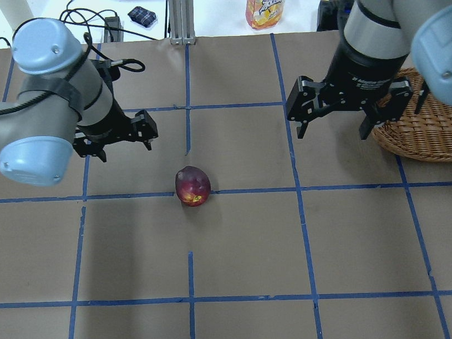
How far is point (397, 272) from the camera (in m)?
0.788
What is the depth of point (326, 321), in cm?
75.4
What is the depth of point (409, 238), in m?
0.815
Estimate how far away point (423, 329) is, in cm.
74.3
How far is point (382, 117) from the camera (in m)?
0.534
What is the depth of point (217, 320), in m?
0.767
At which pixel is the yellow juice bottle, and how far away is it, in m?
(260, 14), 1.141 m
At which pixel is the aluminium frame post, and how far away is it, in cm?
(182, 30), 102.5 cm
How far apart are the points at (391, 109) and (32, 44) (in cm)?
46.9
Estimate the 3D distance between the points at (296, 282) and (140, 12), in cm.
93.7
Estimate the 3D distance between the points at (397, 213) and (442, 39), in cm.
64.9
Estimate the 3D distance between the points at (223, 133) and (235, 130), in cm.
3.2
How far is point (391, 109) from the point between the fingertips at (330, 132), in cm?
8.5
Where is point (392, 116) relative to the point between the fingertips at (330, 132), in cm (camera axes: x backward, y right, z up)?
6.0, 6.1, 1.2
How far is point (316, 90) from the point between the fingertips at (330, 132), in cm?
10.3
